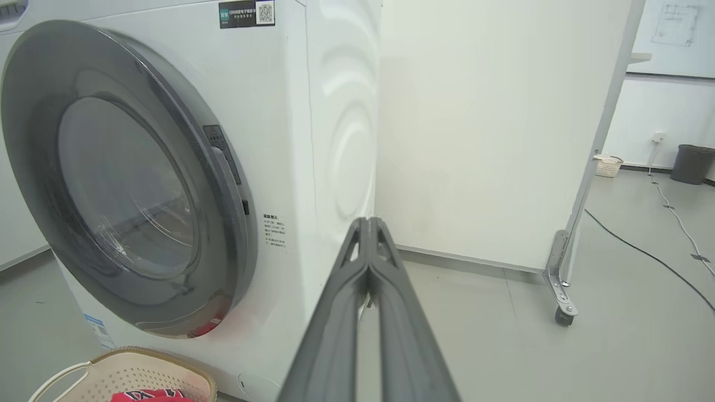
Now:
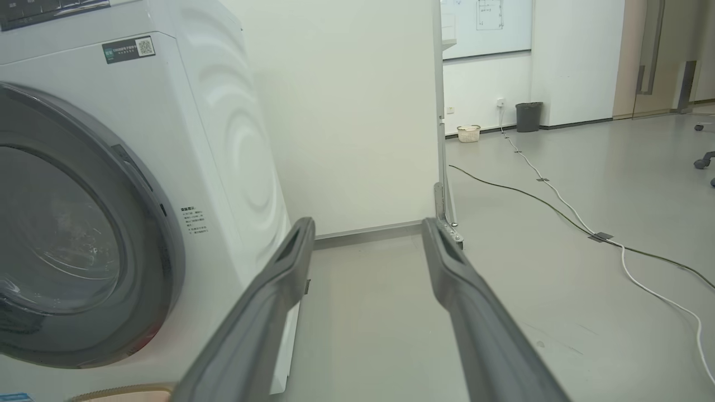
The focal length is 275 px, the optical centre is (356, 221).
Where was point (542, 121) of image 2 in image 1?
[709, 174]
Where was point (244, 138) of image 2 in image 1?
[352, 135]
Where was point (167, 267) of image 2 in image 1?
[233, 274]
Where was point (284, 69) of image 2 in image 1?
[414, 58]
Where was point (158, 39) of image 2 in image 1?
[283, 5]
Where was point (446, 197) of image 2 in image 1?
[567, 250]
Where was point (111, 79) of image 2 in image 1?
[222, 47]
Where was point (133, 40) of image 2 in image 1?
[253, 2]
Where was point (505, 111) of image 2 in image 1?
[661, 150]
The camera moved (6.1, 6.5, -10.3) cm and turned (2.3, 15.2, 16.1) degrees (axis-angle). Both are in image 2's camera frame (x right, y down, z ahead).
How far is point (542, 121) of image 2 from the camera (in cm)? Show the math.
In image 1: (709, 174)
Lens distortion: too large to triangulate
Depth ≈ 239.1 cm
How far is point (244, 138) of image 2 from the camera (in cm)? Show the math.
In image 1: (352, 135)
Lens distortion: small
Without the rotation = (352, 135) rotated by (-2.3, -15.2, -16.1) degrees = (255, 158)
Shift in y = 158 - 138 = 20 px
Pixels from centre = 158 - 221 = -63 px
Depth = (focal length × move down - pixels from centre × move ahead) / shift = (275 × 6.5 - (-63) × (-10.3)) / 20 = (1787.5 - 648.9) / 20 = 1138.6 / 20 = 56.9 cm
